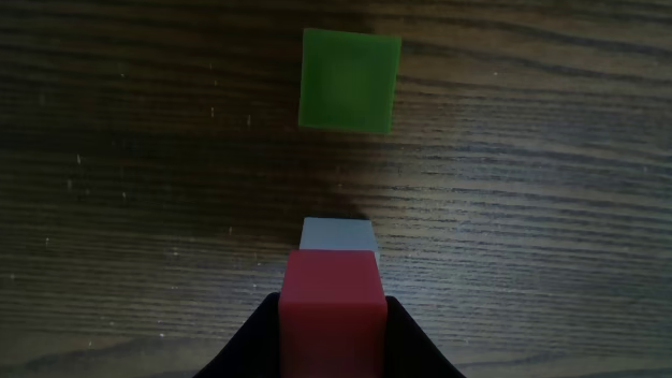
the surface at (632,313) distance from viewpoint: 15.0 centimeters
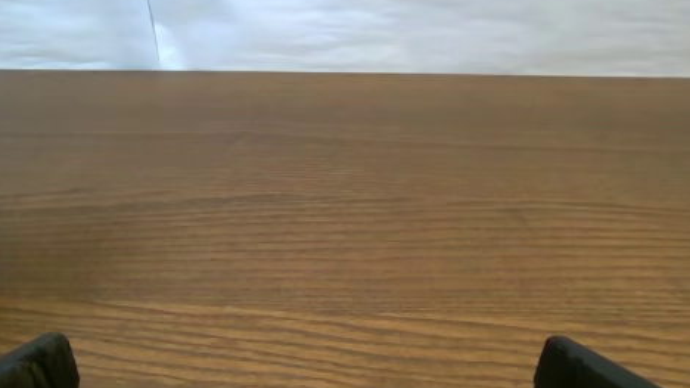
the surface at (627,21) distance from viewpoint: 57.3 centimeters
